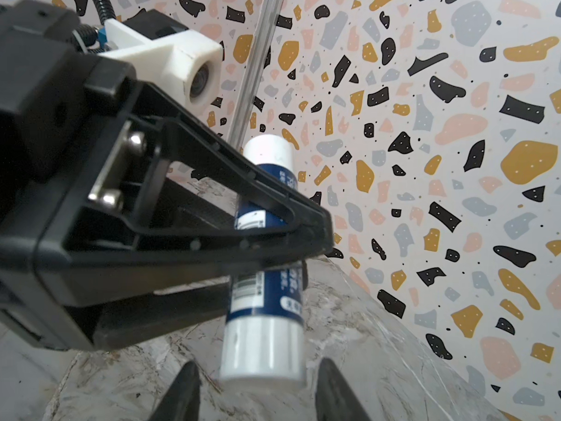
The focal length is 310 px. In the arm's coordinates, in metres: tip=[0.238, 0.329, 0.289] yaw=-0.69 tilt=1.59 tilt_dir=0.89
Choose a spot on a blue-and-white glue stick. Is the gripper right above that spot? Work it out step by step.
Blue-and-white glue stick: at (266, 298)
Spot straight below the gripper: (255, 375)
Offset right in the picture ≈ -0.003 m
Offset up in the picture ≈ 0.009 m
Picture right, in the arm's axes = (cos(yaw), sin(yaw)) = (cos(-0.69), sin(-0.69)) = (0.771, -0.637)
Picture up, in the arm's axes = (-sin(yaw), cos(yaw)) = (0.637, 0.771)
Move = offset right * picture right + offset up * picture up = -0.003 * (0.771, -0.637) + 0.009 * (0.637, 0.771) = (0.003, 0.009) m
Goal = tip + move = (0.238, 0.329) + (0.003, 0.009) = (0.241, 0.338) m
Length of the move = sqrt(0.003^2 + 0.009^2) = 0.009 m
Lined up (within 0.02 m)? 0.009 < 0.02, so yes
